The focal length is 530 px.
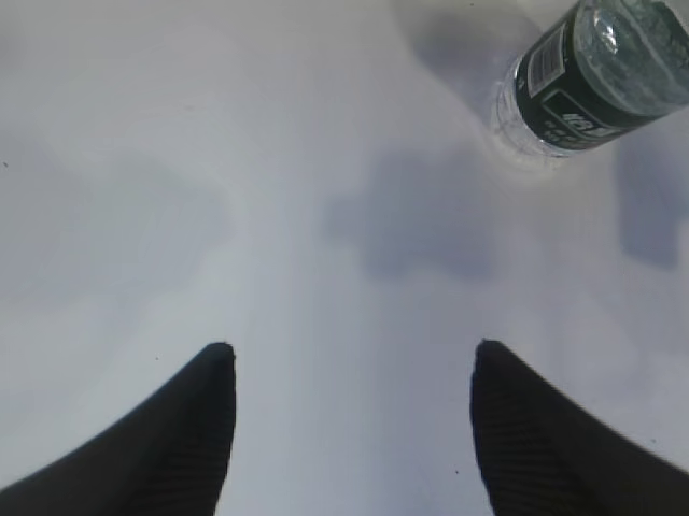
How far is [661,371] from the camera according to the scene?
0.284m

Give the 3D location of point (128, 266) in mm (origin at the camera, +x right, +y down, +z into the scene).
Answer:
(-105, 12, 259)

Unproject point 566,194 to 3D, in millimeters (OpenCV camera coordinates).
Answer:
(119, -25, 286)

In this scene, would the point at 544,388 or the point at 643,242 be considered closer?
the point at 544,388

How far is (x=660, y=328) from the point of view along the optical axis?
0.939 feet

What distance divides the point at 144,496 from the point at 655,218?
0.297m

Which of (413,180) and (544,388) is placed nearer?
(544,388)

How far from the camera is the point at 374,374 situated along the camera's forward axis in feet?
0.878

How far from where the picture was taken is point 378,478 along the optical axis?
264 mm

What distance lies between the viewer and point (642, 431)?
0.281 m

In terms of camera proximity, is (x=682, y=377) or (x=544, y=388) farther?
(x=682, y=377)

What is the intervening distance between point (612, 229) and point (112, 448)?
0.277 metres

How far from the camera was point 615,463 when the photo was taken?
0.073 metres

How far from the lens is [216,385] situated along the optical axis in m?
0.103

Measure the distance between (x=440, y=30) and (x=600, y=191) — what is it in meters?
0.122

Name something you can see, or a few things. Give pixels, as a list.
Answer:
- water bottle [588, 81]

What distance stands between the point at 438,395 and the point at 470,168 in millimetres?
119

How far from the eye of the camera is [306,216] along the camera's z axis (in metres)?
0.270
